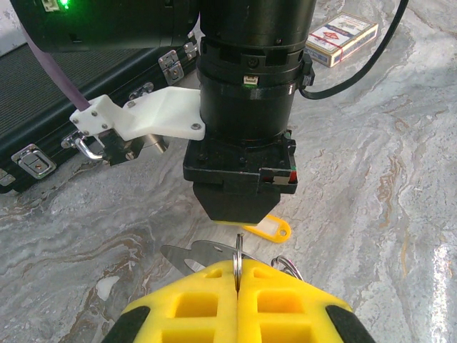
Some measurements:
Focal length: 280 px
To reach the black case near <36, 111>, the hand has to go left.
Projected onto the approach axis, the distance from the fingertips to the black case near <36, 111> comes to 23.1 cm.
